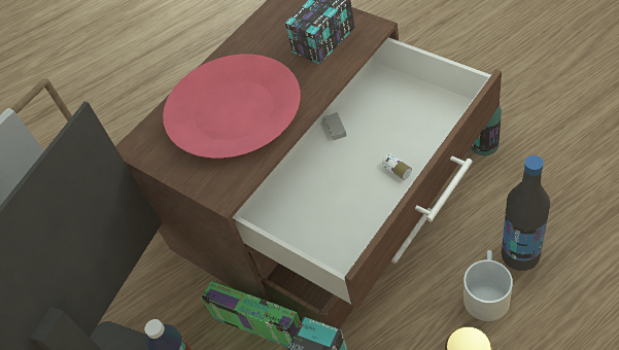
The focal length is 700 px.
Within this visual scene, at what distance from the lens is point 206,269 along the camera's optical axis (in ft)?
4.791

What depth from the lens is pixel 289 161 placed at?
1.321 m

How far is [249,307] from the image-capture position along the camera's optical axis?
1307mm

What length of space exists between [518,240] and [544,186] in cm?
24.0

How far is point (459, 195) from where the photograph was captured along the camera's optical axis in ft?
4.872

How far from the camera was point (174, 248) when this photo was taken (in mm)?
1495

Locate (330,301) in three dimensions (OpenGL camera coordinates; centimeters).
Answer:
(3.8, -22.8, -127.0)

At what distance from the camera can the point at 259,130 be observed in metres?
1.231

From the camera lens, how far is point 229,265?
4.370 ft

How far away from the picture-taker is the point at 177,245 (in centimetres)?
145.9

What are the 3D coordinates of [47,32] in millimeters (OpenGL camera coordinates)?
(-750, 410, -2047)

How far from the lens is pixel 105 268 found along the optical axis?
126.5 centimetres

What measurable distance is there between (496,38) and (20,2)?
4.660 ft

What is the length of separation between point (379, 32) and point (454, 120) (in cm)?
22.4

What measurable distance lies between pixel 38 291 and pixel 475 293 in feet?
2.541

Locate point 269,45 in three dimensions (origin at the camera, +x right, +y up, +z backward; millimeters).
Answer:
(-78, 252, -1366)

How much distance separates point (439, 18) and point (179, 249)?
0.907 metres
